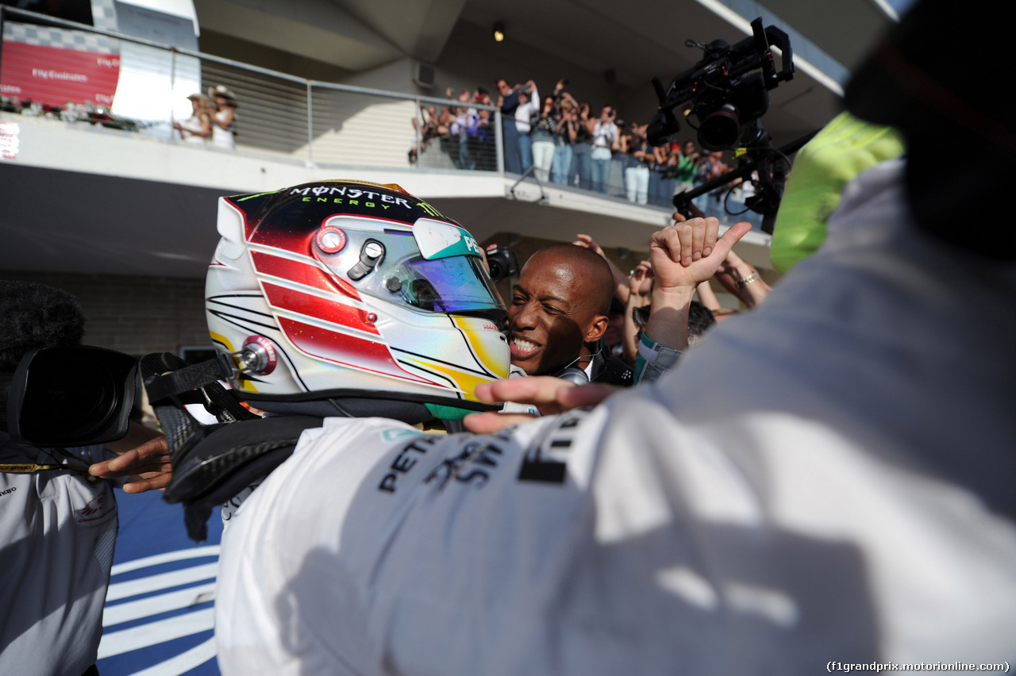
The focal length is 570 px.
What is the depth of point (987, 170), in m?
0.284
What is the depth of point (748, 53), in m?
1.074
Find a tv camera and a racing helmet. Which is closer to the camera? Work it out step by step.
Tv camera: pixel (732, 113), depth: about 106.6 cm
Racing helmet: pixel (352, 300), depth: about 58.3 cm
Comparison: 58.3 < 106.6
Closer to the camera: racing helmet
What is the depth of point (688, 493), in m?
0.312
